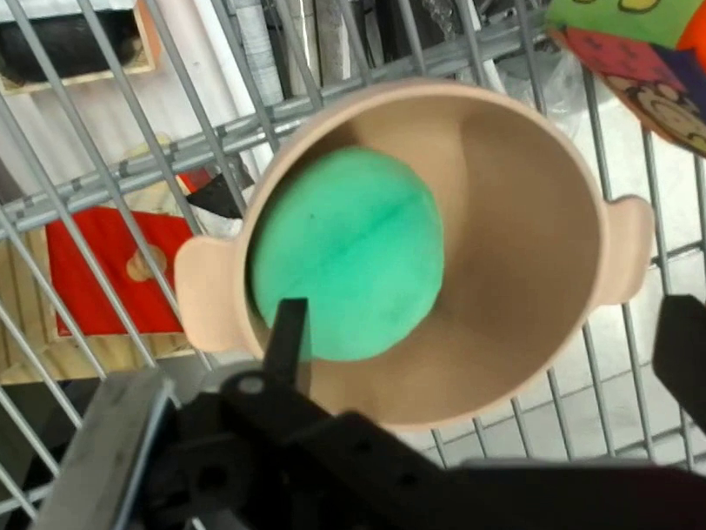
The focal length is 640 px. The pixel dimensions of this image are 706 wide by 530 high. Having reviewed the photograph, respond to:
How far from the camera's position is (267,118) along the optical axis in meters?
0.255

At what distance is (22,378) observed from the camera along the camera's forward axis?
0.486 m

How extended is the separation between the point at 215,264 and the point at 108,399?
88mm

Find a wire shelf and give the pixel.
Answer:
[25,211]

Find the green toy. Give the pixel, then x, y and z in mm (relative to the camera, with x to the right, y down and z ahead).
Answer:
[349, 255], at (-1, -3, 203)

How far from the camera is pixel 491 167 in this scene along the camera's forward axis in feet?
0.795

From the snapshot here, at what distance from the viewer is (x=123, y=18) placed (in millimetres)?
537

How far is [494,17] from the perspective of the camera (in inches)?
26.80

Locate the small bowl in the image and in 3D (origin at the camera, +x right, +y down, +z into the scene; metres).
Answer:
[512,244], at (0.065, -0.008, 0.256)

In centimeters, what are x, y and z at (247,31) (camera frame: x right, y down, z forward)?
(-11.8, -26.2, 71.8)

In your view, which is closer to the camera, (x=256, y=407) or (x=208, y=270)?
(x=256, y=407)

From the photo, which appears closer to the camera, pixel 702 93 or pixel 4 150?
pixel 702 93

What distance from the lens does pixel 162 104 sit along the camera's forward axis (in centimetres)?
61.6

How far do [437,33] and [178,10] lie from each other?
10.33 inches

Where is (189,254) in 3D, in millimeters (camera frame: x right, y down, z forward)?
(-50, -3, 196)

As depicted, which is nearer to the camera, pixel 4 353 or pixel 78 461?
pixel 78 461

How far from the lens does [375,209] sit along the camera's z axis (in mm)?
206

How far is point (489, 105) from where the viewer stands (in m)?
0.208

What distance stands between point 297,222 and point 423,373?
0.296ft

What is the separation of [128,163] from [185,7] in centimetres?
39.6
